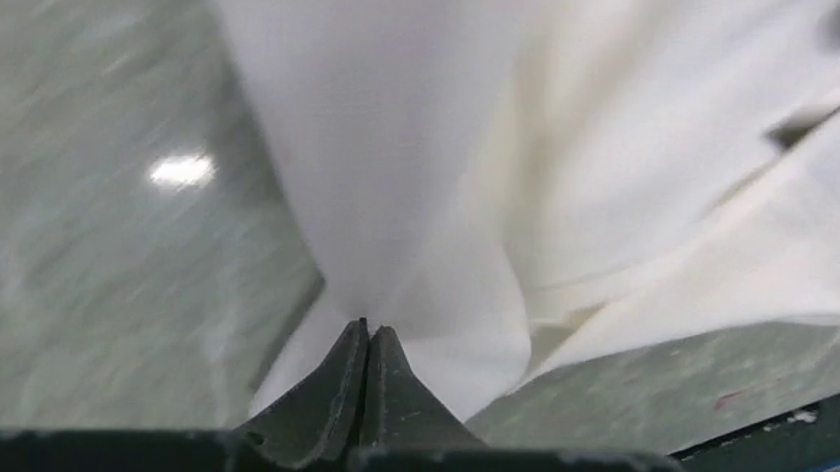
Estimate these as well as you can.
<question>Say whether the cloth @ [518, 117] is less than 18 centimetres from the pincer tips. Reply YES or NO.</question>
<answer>YES.</answer>
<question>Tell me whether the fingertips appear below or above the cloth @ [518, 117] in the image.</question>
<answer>Below.</answer>
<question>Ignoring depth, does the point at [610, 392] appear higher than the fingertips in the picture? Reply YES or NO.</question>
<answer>NO.</answer>
